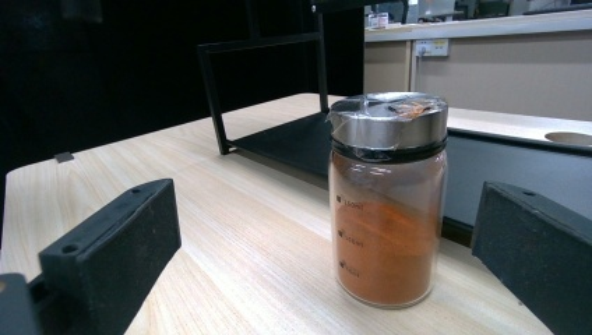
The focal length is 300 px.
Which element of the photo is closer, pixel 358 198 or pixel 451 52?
pixel 358 198

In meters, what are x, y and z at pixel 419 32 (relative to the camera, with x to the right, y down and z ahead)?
(0.639, -0.695, 1.558)

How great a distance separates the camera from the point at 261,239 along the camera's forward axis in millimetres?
255

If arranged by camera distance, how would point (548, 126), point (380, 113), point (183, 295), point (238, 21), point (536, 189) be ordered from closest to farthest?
point (380, 113), point (183, 295), point (536, 189), point (548, 126), point (238, 21)

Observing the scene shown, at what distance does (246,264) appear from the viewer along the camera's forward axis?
0.748 feet

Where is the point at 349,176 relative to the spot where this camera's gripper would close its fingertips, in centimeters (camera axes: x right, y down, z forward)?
(2.0, -0.2, 5.2)

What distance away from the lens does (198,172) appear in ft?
1.296

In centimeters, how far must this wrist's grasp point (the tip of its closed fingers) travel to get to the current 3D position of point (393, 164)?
5.9

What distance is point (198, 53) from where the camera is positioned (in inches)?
15.25

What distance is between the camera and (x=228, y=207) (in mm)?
307

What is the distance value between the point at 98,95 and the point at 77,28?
0.794ft

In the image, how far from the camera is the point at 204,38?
1.375 meters

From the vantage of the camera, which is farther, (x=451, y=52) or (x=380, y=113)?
(x=451, y=52)

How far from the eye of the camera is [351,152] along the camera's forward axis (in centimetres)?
16.2

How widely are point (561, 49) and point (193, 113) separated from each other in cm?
159.5

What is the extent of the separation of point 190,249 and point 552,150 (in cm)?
38.5

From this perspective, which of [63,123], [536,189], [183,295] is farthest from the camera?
[63,123]

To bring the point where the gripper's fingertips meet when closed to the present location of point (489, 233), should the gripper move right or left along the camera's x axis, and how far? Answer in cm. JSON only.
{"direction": "right", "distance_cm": 4.7}

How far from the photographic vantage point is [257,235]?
0.261 m

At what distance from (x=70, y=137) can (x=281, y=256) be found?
129.2 cm

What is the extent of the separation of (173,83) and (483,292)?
142.4cm

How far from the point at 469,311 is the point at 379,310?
2.00 inches

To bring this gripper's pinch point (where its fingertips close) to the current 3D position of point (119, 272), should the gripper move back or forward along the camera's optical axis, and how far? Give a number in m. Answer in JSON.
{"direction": "back", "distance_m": 0.048}

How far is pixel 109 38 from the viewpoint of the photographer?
1163 millimetres

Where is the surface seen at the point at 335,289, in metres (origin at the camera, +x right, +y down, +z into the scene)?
(0.026, 0.080, 0.199)

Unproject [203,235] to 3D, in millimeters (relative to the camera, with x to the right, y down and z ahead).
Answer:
(-81, 60, 267)

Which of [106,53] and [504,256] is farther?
[106,53]
